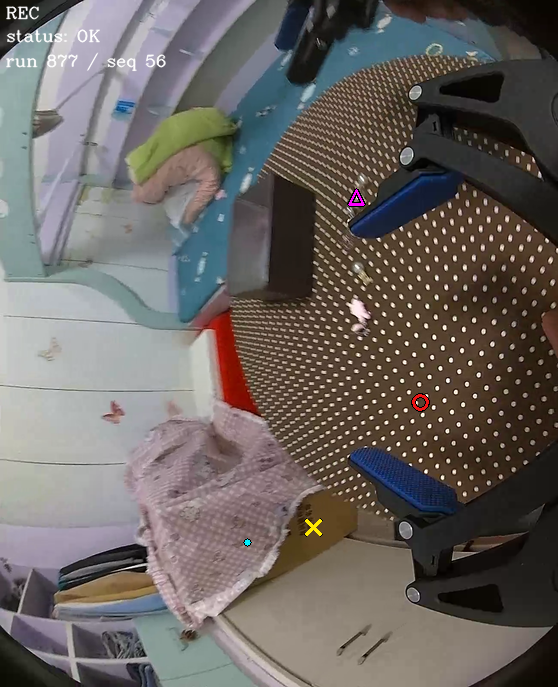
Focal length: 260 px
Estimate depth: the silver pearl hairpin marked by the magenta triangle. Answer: 24.2 centimeters
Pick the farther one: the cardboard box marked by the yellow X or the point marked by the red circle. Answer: The cardboard box marked by the yellow X
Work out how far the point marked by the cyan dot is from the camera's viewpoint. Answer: 64.8 centimeters
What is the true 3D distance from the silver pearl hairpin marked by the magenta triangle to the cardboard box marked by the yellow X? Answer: 107.2 centimeters
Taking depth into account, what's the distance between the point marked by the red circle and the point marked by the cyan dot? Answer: 75.9 centimeters
